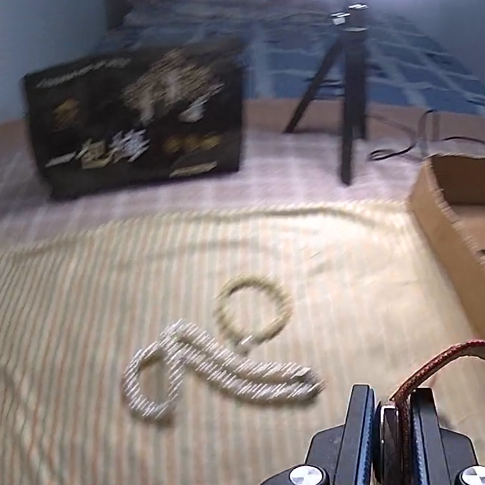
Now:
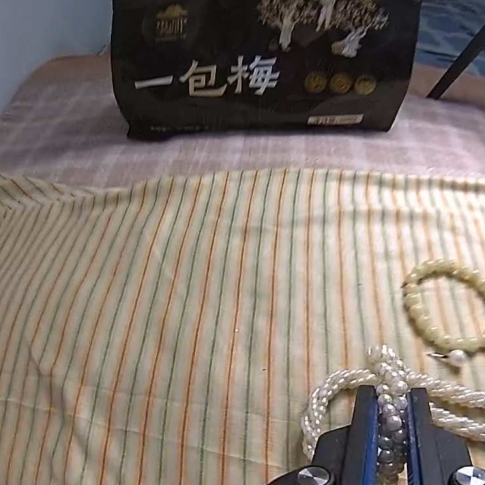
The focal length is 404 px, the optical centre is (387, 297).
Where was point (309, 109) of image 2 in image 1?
[171, 165]
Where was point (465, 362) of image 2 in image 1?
[254, 345]
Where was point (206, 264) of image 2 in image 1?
[95, 292]
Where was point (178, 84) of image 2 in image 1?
[78, 158]
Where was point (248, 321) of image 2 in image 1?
[117, 326]
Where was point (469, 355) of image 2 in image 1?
[258, 341]
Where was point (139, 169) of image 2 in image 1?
[57, 226]
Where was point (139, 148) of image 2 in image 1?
[57, 208]
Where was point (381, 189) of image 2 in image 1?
[218, 223]
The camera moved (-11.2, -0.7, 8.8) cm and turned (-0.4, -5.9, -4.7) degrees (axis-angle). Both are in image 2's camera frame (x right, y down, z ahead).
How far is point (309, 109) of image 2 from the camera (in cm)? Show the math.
Match in image 1: (171, 165)
Lens distortion: too large to triangulate
Depth by eye ≈ 29.1 cm
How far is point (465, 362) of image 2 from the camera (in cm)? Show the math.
Match in image 1: (254, 345)
Lens distortion: too large to triangulate
Depth by eye ≈ 20.5 cm
